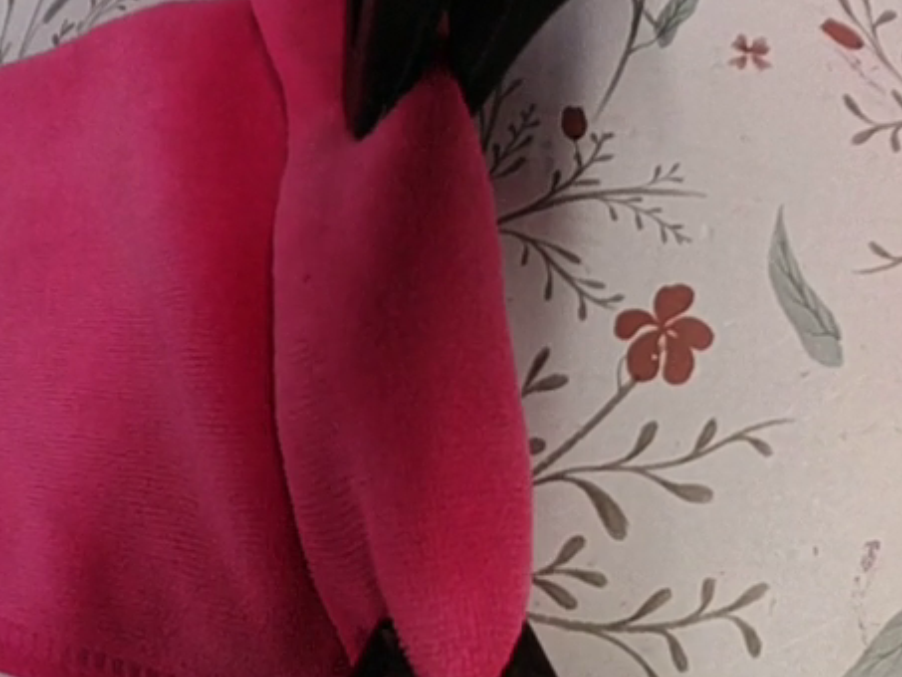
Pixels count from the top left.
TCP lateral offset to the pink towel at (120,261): 0.070m left.
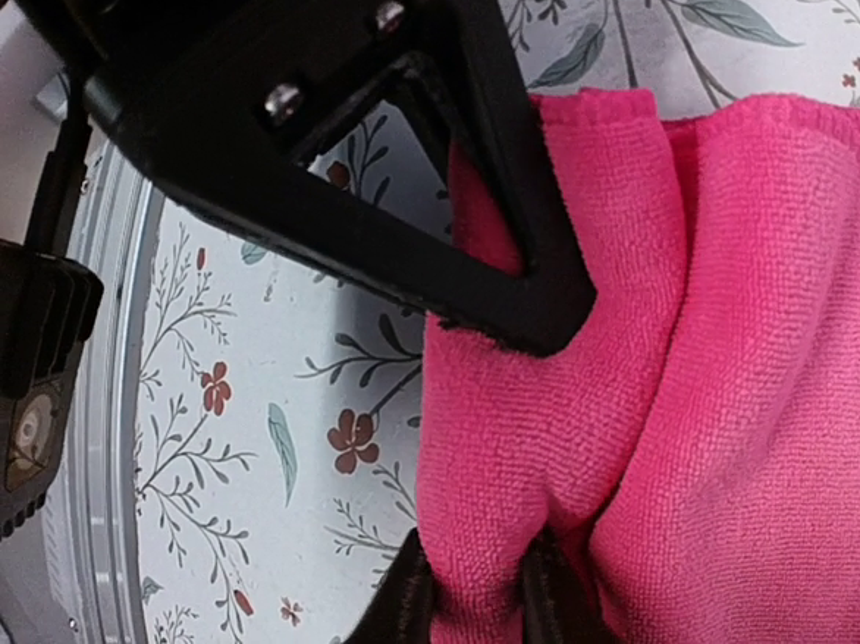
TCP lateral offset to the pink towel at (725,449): 0.040m right.
